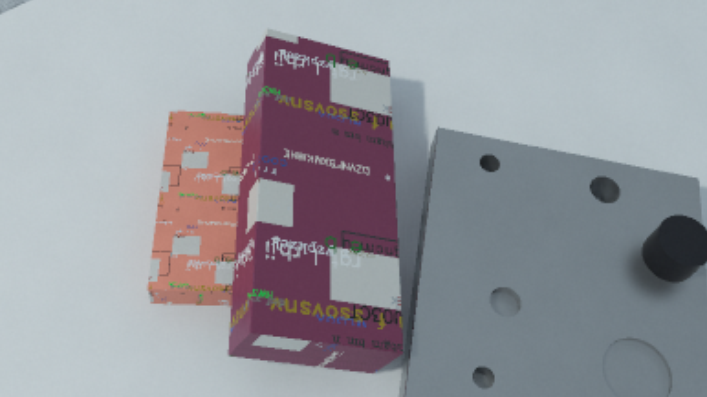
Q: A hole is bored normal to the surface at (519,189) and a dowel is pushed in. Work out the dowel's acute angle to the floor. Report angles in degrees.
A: 90°
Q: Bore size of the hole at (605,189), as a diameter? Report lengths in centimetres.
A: 1.7 cm
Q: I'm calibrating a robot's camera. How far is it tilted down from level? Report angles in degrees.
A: 60°
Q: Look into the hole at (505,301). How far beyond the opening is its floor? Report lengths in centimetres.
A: 0.6 cm
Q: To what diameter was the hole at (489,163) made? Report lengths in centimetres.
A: 1.2 cm
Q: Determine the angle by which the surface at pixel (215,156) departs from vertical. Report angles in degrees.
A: 90°
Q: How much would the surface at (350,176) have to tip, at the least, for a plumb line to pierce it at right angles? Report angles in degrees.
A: 17°
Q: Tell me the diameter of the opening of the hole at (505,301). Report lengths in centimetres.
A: 1.6 cm
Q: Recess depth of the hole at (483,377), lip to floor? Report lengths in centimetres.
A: 1.0 cm
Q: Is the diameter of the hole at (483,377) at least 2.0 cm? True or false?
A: false
